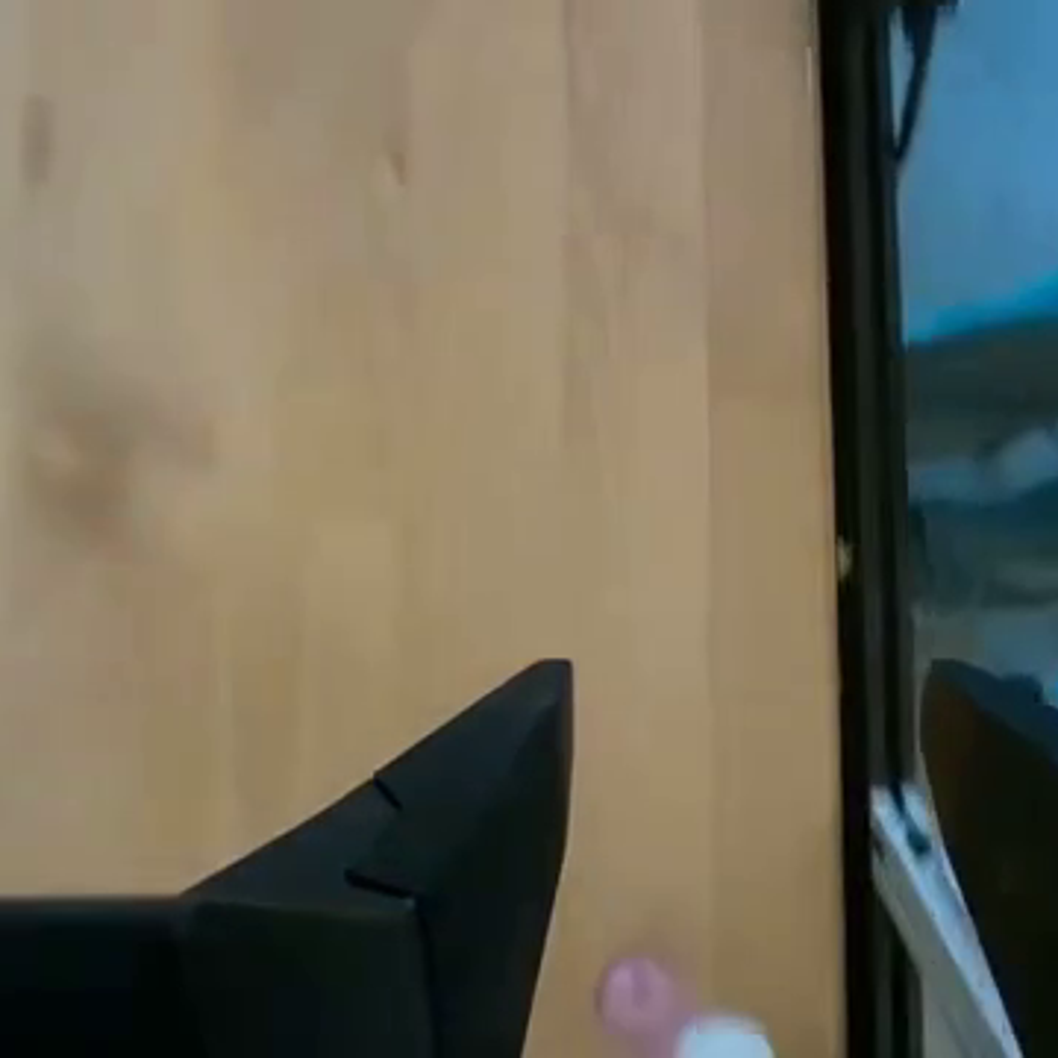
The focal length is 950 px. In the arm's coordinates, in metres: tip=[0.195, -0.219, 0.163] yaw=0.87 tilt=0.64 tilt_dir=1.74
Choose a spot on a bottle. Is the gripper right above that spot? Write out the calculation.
Bottle: at (656, 1009)
Spot straight below the gripper: (429, 677)
Offset right in the picture ≈ 0.070 m
Offset up in the picture ≈ -0.100 m
Picture right, in the arm's axes = (cos(yaw), sin(yaw)) = (cos(0.87), sin(0.87)) = (0.645, 0.764)
Picture up, in the arm's axes = (-sin(yaw), cos(yaw)) = (-0.764, 0.645)
Move = offset right × picture right + offset up × picture up = 0.070 × (0.645, 0.764) + (-0.100) × (-0.764, 0.645) = (0.122, -0.011) m
Target = tip + move = (0.195, -0.219) + (0.122, -0.011) = (0.317, -0.230) m
Length of the move = √(0.122² + (-0.011)²) = 0.122 m
Lined up (within 0.02 m)? 0.122 ≥ 0.02, so no
